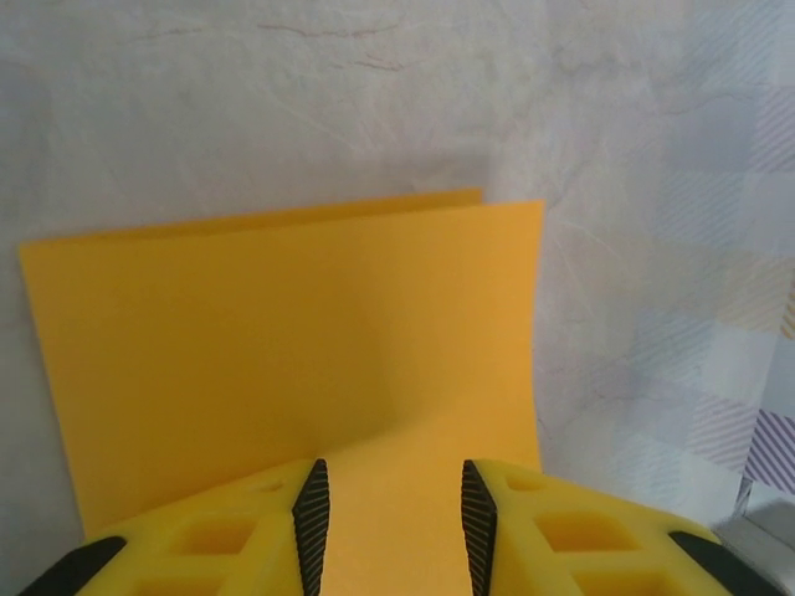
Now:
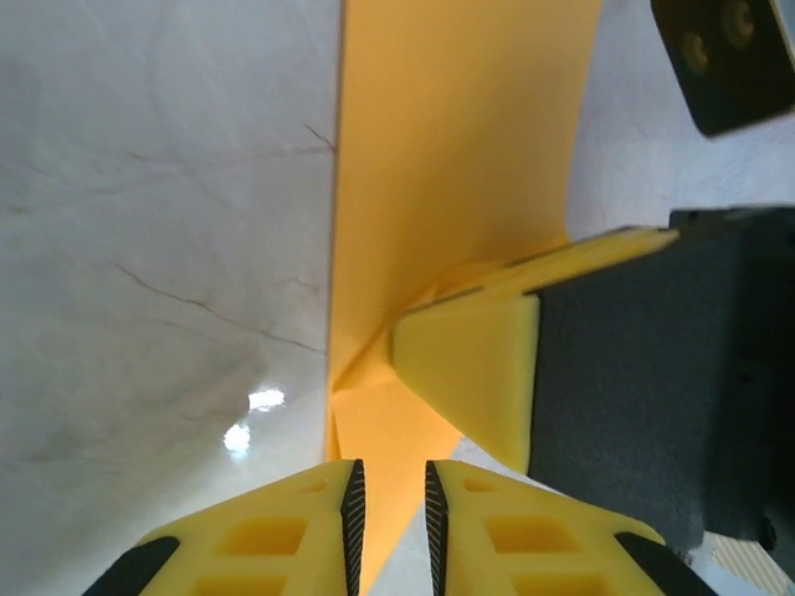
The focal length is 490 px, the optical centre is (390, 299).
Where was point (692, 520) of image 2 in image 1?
moved
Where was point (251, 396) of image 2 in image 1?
out of view
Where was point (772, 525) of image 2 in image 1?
moved
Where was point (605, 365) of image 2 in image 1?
out of view
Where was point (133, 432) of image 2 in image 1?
out of view
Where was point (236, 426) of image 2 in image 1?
out of view
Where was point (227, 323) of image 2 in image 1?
out of view
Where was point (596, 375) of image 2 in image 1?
out of view
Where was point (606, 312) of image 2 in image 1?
out of view
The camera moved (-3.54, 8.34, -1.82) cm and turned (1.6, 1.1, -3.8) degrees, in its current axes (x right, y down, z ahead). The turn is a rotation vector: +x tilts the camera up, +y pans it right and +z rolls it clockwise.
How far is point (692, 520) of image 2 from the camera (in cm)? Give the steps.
In image 1: it moved, so can't triangulate
Estimated depth ≈ 8.8 cm
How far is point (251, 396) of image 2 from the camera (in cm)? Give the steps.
In image 1: out of view, so can't triangulate
Estimated depth ≈ 9.9 cm
